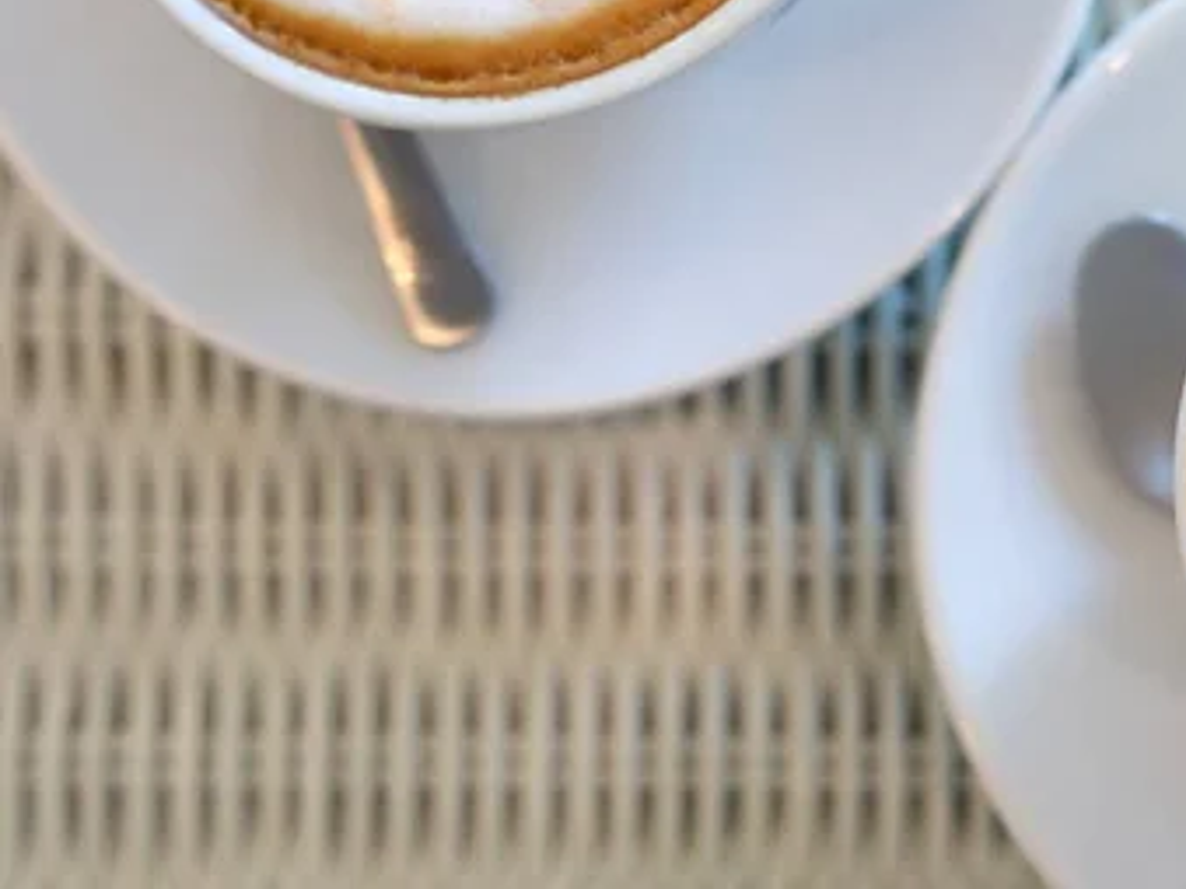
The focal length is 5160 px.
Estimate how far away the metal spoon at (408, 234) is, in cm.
65.0
